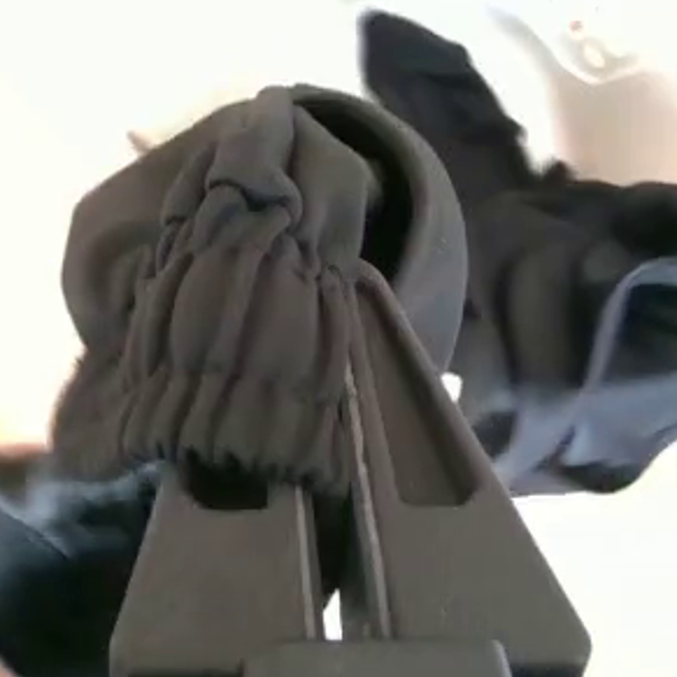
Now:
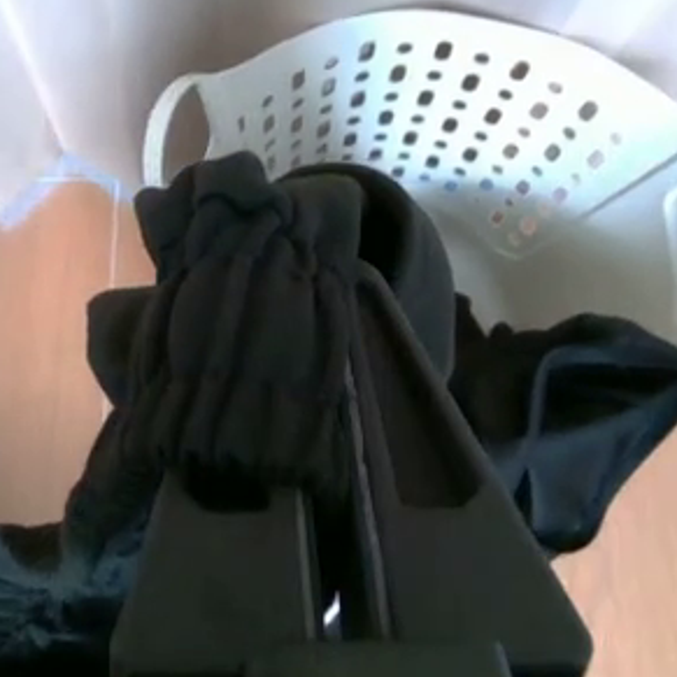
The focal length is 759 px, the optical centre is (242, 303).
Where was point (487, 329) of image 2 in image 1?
[539, 167]
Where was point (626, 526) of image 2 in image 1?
hidden
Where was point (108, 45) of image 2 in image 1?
out of view
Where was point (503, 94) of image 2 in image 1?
out of view
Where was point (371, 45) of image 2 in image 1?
out of view
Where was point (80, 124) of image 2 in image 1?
out of view
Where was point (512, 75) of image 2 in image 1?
out of view
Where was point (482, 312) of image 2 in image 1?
[533, 146]
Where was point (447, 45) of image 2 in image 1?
out of view
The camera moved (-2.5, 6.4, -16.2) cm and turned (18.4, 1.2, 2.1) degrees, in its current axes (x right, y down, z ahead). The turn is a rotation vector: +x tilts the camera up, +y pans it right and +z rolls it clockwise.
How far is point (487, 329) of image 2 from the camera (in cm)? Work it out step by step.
Match in image 1: (539, 167)
Lens distortion: small
With the camera's turn undone = (539, 167) rotated by (-18.4, -1.2, -2.1) degrees = (518, 403)
Disparity in y = 403 - 329 = 74 px
Pixels from centre = 403 - 303 = 100 px
Depth = (focal length × move down - pixels from centre × move ahead) / disparity = (759 × 6.4 - 100 × (-16.2)) / 74 = (4857.6 - (-1620)) / 74 = 6477.6 / 74 = 87.5 cm
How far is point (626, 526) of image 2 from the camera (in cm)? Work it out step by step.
Match in image 1: hidden, so can't triangulate
Depth ≈ 83.7 cm
